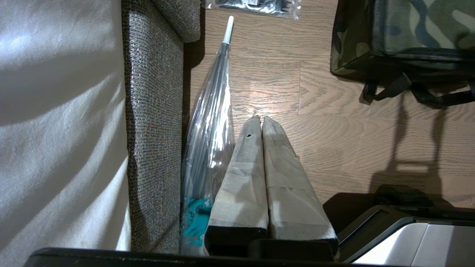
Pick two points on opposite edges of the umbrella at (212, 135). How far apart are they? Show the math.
True size ≈ 10.2 cm
Edge pixels: (188, 131), (232, 139)
Apparent size = √((232 - 188)² + (139 - 131)²) = 45 px
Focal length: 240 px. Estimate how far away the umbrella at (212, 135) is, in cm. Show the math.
Distance = focal length · true size / apparent size = 240 · 10.2 / 45 = 54.4 cm
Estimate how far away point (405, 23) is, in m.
0.39
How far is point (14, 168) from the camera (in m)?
0.13
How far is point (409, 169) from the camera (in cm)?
57.6
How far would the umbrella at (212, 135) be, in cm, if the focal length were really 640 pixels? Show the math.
Distance = focal length · true size / apparent size = 640 · 10.2 / 45 = 145.1 cm
